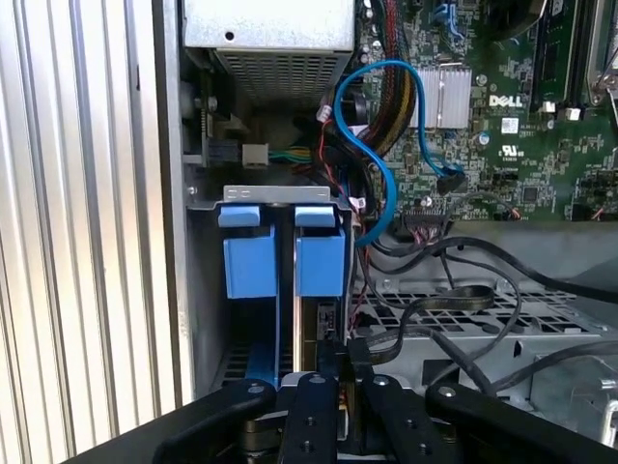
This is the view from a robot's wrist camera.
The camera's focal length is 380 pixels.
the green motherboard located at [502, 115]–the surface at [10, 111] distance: 38 centimeters
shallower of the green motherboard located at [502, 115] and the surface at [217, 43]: the surface at [217, 43]
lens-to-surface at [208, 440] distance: 9 centimeters
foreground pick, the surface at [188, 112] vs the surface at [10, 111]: the surface at [188, 112]
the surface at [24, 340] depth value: 32 centimeters
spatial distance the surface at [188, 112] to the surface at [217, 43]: 3 centimeters
